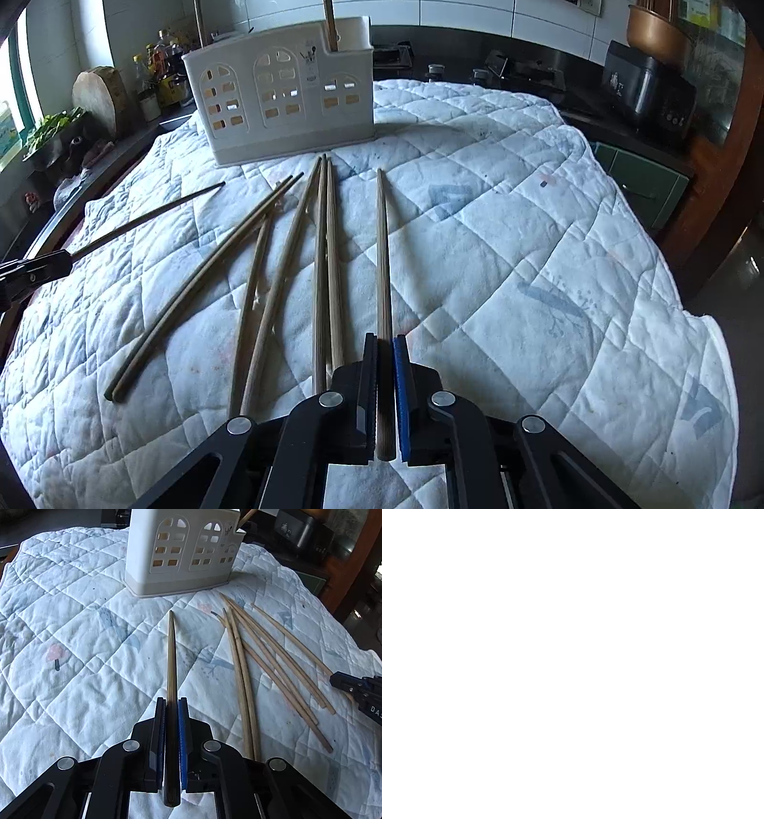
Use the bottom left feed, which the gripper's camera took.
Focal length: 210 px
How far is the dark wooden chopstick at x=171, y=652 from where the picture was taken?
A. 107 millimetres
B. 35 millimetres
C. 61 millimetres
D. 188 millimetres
D

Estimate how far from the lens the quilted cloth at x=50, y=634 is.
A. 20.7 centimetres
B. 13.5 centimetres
A

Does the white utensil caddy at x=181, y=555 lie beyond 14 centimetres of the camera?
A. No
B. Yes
B

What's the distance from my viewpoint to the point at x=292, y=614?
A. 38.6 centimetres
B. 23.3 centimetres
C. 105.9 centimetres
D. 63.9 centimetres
A

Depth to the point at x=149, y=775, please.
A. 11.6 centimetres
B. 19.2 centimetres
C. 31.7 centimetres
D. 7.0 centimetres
D

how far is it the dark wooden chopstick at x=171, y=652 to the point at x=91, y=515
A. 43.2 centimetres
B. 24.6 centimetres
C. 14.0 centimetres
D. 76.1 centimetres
D

